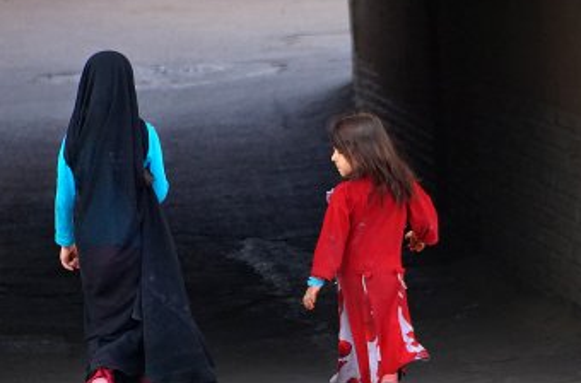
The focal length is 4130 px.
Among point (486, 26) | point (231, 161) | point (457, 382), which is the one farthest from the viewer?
point (231, 161)

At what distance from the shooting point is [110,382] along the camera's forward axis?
1462 cm

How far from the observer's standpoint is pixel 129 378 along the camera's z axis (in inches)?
584

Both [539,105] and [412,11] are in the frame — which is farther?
[412,11]

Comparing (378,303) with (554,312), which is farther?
(554,312)

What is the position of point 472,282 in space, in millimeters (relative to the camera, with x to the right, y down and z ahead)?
(1017, 511, 23138)

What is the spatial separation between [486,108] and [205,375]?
9.66 meters

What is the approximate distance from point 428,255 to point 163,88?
479 inches

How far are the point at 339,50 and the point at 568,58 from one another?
20205 mm

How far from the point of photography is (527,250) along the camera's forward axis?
22050 mm

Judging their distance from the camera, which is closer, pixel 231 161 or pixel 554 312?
pixel 554 312

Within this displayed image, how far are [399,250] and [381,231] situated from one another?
27 centimetres

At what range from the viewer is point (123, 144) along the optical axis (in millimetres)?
14327

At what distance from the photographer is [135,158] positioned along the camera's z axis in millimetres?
14421

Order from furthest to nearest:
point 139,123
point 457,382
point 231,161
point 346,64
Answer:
1. point 346,64
2. point 231,161
3. point 457,382
4. point 139,123

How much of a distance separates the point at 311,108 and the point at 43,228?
7323 millimetres

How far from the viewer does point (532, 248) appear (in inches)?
858

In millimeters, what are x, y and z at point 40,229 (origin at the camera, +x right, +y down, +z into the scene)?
(-1581, 243, 26080)

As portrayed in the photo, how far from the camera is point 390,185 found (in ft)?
48.6

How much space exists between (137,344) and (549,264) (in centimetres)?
669

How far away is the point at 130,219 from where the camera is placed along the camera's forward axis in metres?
14.5

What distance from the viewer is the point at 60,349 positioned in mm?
20885

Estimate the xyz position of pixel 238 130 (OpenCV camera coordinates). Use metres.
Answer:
(-0.41, -0.47, 32.19)
